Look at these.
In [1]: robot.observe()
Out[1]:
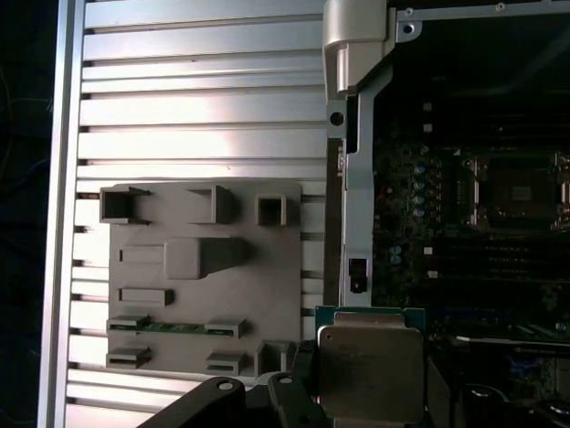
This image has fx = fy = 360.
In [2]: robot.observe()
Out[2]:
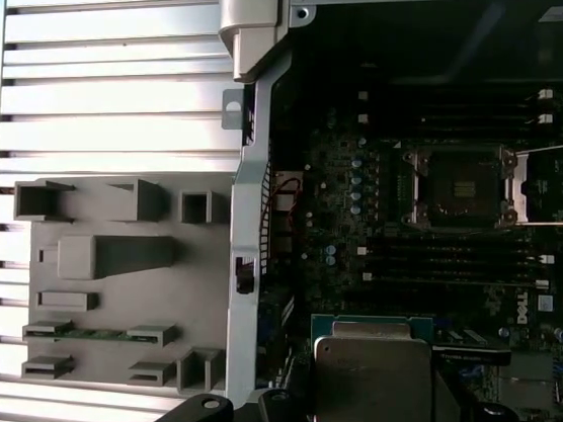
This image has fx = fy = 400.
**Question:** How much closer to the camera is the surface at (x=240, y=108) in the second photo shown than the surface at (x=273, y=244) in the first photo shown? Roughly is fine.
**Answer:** 0.14 meters.

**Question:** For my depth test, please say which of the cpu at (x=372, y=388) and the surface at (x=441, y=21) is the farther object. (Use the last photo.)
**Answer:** The surface at (x=441, y=21).

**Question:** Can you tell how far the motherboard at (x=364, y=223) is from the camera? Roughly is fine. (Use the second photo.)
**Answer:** 0.36 meters.

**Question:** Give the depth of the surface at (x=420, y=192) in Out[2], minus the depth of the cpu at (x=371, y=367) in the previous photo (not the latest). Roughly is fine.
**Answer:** 0.20 meters.

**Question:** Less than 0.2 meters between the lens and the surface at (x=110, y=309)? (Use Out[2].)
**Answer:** No.

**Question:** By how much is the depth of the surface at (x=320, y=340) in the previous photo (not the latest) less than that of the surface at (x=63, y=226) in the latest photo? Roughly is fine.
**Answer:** 0.26 meters.

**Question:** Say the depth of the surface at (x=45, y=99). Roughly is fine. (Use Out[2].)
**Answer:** 0.43 meters.

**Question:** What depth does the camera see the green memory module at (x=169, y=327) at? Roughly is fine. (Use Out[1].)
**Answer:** 0.38 meters.

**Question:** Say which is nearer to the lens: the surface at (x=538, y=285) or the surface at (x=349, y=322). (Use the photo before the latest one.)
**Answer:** The surface at (x=349, y=322).

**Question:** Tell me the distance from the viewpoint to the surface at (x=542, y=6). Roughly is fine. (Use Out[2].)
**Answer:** 0.23 meters.

